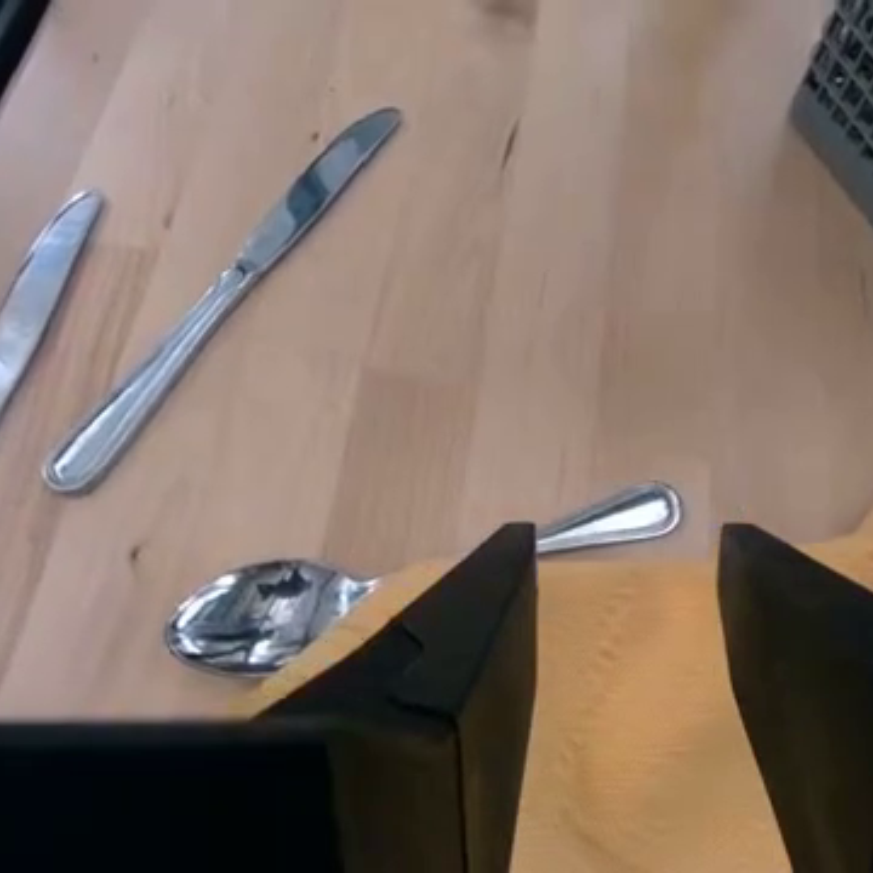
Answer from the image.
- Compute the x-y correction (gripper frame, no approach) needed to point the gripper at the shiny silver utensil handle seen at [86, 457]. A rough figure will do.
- left 7in; down 2in
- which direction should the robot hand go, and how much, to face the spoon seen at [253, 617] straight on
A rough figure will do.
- left 4in; down 4in
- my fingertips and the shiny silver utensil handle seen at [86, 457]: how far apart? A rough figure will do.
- approx. 10in
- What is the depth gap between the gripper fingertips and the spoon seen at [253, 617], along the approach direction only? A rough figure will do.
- approx. 5in
